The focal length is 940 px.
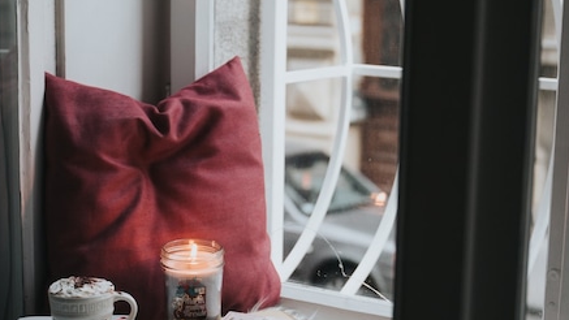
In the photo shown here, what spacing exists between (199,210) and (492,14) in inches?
36.8

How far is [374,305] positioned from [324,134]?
1.83 m

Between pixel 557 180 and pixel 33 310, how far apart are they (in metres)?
0.83

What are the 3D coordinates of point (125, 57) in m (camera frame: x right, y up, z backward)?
(-0.29, 0.18, -1.70)

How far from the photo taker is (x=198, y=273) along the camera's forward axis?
54.9 inches

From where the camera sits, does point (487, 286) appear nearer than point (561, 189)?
Yes

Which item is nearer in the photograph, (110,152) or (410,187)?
(410,187)

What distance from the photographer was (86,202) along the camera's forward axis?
1.46 m

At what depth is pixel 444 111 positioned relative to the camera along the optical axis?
65 centimetres

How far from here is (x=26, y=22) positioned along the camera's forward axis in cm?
146

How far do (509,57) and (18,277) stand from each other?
1.04 metres

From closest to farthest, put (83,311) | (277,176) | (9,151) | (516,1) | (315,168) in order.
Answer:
(516,1)
(83,311)
(9,151)
(277,176)
(315,168)

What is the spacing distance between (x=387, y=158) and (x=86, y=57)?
72 cm

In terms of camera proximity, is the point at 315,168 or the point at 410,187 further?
the point at 315,168

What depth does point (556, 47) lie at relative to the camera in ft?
4.23

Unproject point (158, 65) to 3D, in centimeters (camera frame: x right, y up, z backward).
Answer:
(-24, 18, -178)

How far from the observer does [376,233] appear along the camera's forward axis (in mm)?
1904

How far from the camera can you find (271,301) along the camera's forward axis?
5.24 ft

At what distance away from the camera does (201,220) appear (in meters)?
1.52

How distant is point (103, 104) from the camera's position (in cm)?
151

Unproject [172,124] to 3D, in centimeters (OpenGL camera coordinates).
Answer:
(-18, 6, -152)

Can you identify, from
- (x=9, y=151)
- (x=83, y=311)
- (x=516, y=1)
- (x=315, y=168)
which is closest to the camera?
(x=516, y=1)

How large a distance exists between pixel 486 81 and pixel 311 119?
2.87 meters
